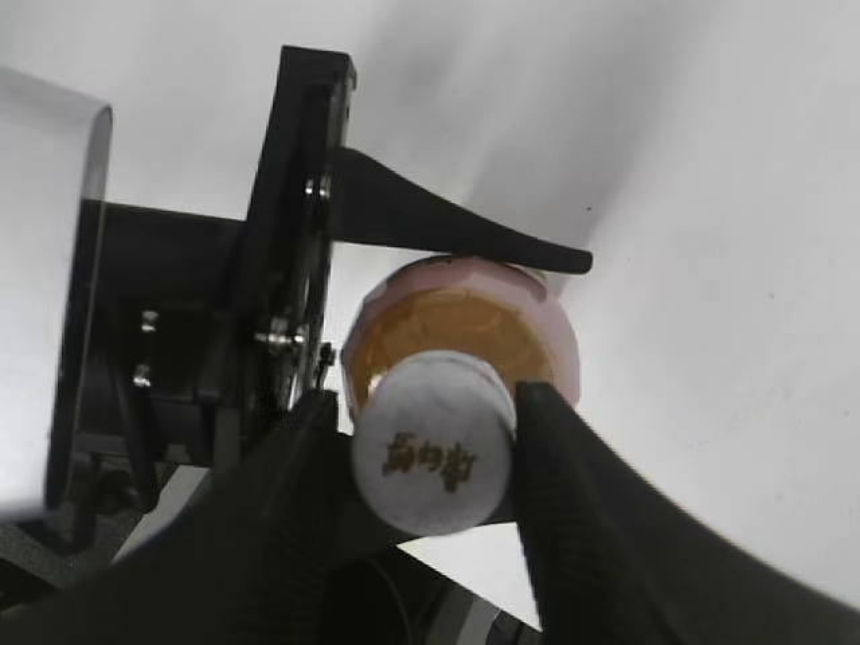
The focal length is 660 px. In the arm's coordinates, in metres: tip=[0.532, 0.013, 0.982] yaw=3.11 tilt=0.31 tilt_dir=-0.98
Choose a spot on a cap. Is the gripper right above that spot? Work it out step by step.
Cap: pixel (433, 458)
Going straight down, the gripper lands at: (427, 436)
Error right in the picture ≈ 0.003 m
Error up in the picture ≈ 0.001 m
Picture right, in the arm's axes = (cos(yaw), sin(yaw)) = (cos(3.11), sin(3.11)) = (-1.000, 0.032)
Picture up, in the arm's axes = (-sin(yaw), cos(yaw)) = (-0.032, -1.000)
Move = error right × picture right + error up × picture up = 0.003 × (-1.000, 0.032) + 0.001 × (-0.032, -1.000) = (-0.003, -0.001) m
New position = tip + move = (0.532, 0.013) + (-0.003, -0.001) = (0.529, 0.012) m
Length of the move = √((-0.003)² + (-0.001)²) = 0.003 m
Lined up (within 0.02 m)? 0.003 < 0.02, so yes
